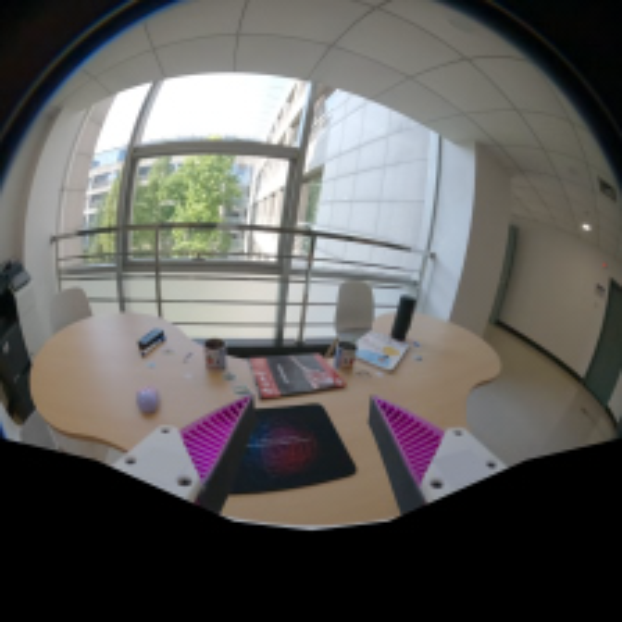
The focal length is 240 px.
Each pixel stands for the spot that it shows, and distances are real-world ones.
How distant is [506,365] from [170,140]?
16.355 ft

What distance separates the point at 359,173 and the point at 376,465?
2.60m

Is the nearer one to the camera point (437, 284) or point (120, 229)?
point (120, 229)

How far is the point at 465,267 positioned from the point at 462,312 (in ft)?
1.61

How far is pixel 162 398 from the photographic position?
53.9 cm

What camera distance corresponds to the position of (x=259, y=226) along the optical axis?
1.82 m

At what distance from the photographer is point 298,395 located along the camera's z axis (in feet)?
2.20

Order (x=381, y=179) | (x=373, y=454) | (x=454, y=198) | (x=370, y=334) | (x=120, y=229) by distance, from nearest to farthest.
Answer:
(x=373, y=454), (x=370, y=334), (x=120, y=229), (x=454, y=198), (x=381, y=179)

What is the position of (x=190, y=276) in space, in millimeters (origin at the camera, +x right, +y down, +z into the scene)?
(-1006, -281, 1830)

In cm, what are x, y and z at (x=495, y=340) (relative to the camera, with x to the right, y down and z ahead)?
(347.8, 56.7, 357.3)

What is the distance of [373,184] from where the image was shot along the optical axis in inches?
92.29

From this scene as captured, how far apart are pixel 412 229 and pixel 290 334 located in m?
1.84

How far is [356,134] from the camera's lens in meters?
2.10

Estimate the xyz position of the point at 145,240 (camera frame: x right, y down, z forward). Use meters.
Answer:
(-1.403, -0.592, 1.638)

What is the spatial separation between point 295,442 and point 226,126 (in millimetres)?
2223

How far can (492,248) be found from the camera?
6.943ft

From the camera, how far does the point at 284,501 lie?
0.35 metres

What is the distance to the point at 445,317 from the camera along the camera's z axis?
7.320 feet

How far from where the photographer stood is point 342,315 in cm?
181.5

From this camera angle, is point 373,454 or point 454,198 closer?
point 373,454

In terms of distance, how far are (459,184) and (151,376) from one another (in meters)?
2.88

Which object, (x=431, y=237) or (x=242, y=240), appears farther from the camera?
(x=431, y=237)

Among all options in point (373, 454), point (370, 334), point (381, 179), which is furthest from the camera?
point (381, 179)
